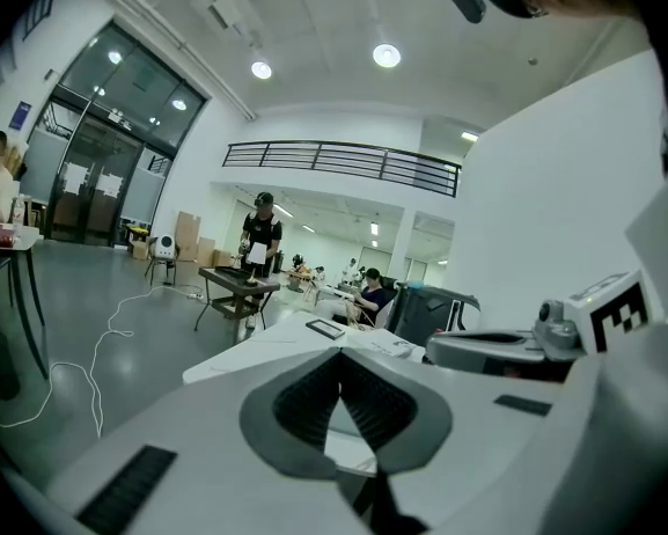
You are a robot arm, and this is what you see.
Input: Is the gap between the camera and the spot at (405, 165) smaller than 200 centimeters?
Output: No
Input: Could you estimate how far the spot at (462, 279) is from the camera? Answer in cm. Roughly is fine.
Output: 203 centimeters
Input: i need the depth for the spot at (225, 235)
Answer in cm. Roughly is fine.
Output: 529 centimeters
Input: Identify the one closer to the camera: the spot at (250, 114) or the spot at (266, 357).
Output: The spot at (266, 357)
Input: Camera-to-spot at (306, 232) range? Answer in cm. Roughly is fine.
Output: 639 centimeters
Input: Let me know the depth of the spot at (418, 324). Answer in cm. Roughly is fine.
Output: 136 centimeters
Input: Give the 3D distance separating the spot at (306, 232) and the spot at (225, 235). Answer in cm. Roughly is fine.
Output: 286 centimeters
